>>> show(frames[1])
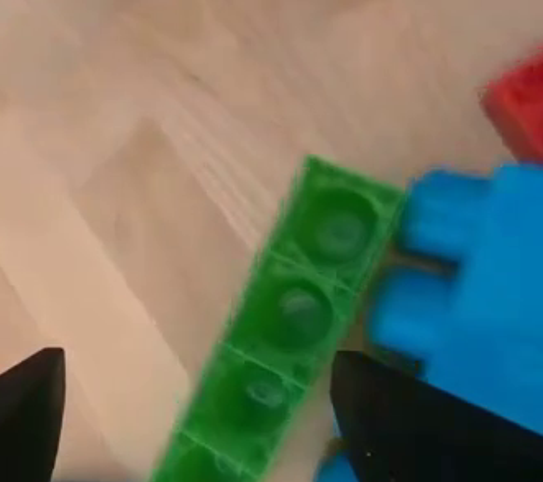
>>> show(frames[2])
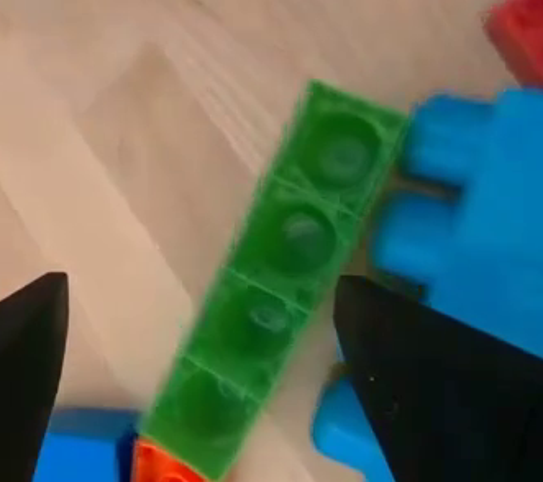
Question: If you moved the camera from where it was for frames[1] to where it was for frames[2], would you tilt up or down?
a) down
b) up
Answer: a)

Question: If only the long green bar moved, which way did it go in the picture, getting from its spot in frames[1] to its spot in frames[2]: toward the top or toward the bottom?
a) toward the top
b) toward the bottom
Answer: a)

